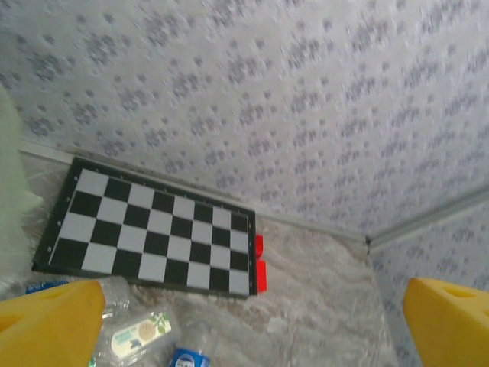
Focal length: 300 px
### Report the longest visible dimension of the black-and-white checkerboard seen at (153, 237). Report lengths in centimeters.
approximately 35.2 centimeters

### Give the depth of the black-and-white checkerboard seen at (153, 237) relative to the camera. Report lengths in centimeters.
approximately 49.8 centimeters

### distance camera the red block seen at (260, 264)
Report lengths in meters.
approximately 0.603 meters

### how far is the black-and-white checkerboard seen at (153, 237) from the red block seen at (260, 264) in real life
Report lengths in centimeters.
approximately 22.2 centimeters

